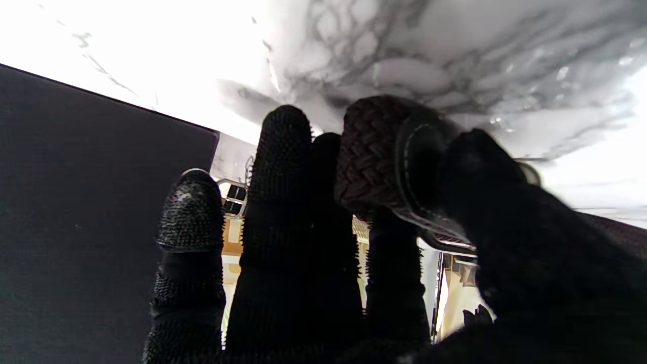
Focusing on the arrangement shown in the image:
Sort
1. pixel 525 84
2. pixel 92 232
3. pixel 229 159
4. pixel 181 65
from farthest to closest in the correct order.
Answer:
1. pixel 229 159
2. pixel 92 232
3. pixel 181 65
4. pixel 525 84

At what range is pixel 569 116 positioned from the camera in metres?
0.079

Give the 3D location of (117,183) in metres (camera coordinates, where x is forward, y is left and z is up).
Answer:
(0.127, 0.092, 0.001)

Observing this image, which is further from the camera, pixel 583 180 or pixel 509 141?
pixel 583 180

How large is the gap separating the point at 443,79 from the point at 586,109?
0.041 meters

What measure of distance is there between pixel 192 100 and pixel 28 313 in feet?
0.357

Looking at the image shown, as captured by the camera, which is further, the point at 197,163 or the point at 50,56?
the point at 197,163

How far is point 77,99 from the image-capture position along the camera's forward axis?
123mm

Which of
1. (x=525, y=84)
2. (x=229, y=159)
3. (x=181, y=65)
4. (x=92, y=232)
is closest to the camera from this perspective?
(x=525, y=84)

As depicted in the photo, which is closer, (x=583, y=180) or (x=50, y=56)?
(x=50, y=56)

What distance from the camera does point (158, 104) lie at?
0.420 ft

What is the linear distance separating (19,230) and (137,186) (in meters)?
0.045

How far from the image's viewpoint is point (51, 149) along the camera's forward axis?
0.117 meters

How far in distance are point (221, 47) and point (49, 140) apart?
0.098 metres

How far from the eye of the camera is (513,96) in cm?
7.6

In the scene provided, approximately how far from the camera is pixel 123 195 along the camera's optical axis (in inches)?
5.02

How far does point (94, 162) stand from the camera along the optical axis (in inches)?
4.87

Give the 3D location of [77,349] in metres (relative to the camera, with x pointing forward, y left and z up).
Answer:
(0.115, 0.102, -0.070)

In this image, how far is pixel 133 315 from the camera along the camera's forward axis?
4.92 inches

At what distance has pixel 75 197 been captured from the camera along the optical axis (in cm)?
11.9

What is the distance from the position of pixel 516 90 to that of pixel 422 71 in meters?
0.026

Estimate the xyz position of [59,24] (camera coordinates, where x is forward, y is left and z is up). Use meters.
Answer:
(0.080, 0.076, 0.048)

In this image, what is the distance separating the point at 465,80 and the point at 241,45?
0.061m
